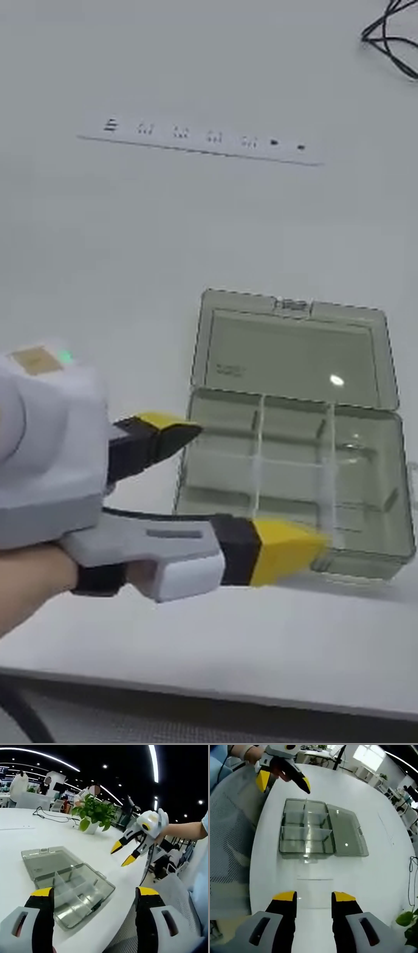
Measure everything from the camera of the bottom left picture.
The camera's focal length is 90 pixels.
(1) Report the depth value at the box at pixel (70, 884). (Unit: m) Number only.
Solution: 0.221
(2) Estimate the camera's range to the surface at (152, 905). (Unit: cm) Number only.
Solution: 6.9
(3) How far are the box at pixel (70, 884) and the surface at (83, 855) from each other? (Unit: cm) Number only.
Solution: 18.1
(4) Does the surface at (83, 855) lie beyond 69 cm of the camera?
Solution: nope
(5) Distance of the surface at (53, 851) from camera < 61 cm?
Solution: yep
